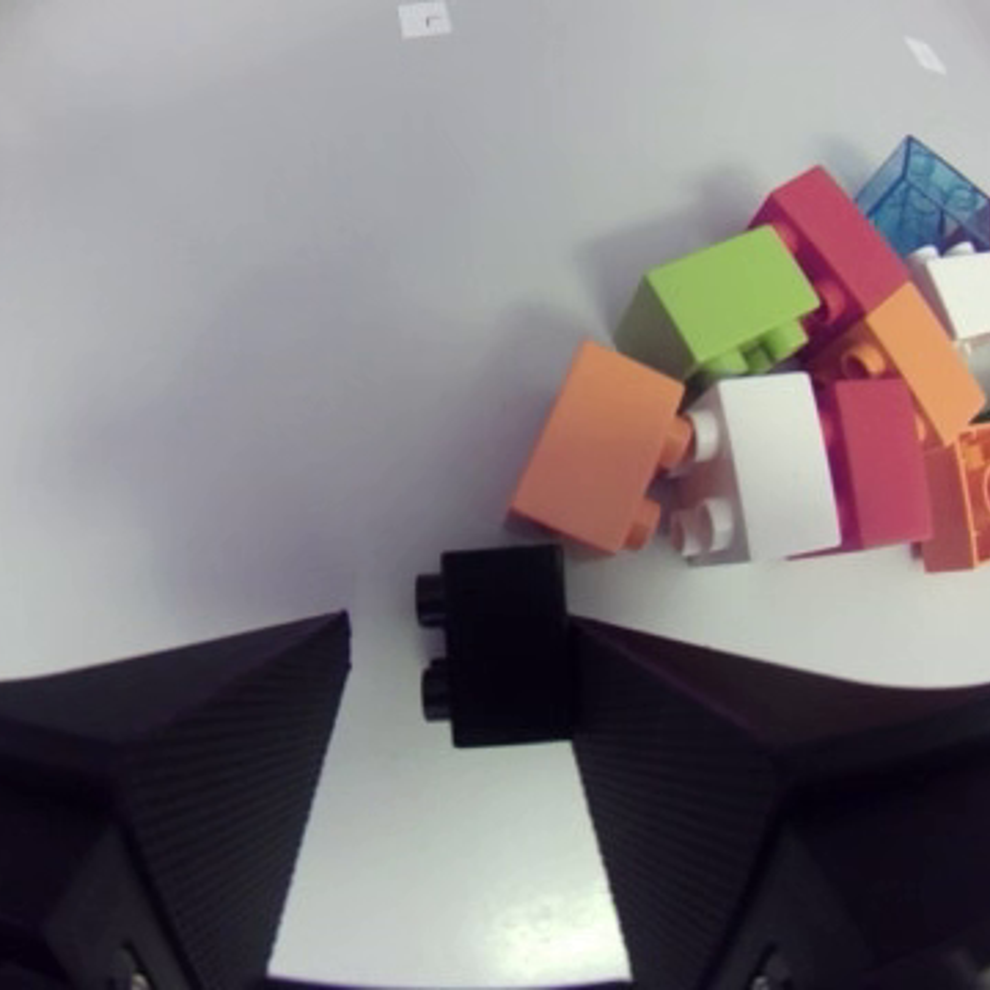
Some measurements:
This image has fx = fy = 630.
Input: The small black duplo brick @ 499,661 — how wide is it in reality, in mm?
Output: ~20 mm.
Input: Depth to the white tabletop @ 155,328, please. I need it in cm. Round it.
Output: ~14 cm.
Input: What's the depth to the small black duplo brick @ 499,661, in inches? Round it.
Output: ~4 in.
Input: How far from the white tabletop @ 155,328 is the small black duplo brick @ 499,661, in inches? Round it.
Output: ~4 in.
